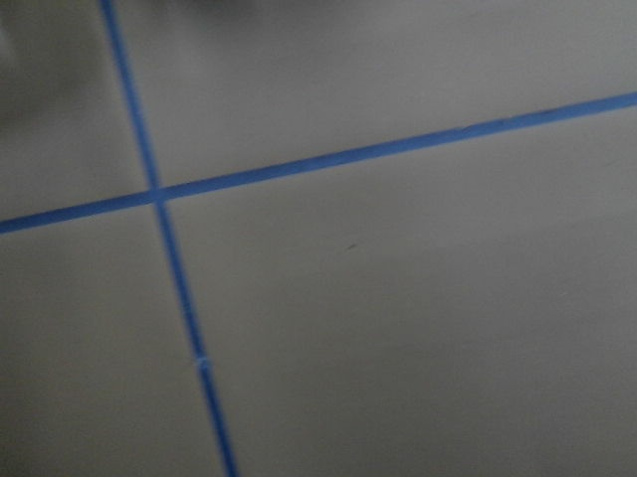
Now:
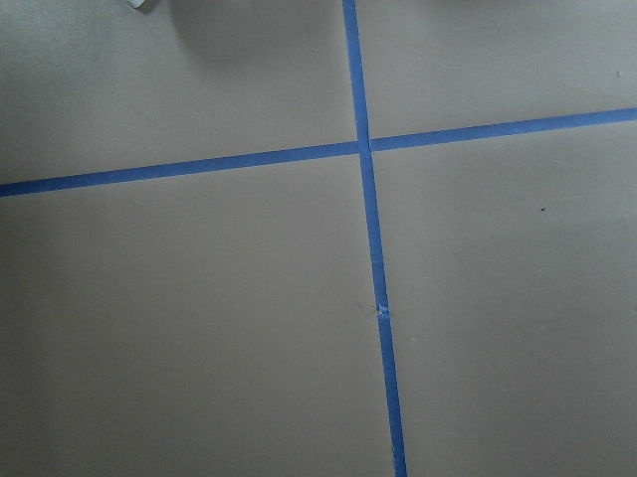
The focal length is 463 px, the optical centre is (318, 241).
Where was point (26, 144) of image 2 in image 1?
out of view
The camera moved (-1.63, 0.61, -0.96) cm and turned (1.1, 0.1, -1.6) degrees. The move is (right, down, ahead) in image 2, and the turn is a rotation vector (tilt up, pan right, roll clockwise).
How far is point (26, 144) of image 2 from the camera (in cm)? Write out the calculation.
Same point in image 1: out of view, so can't triangulate
Depth ≈ 36.7 cm
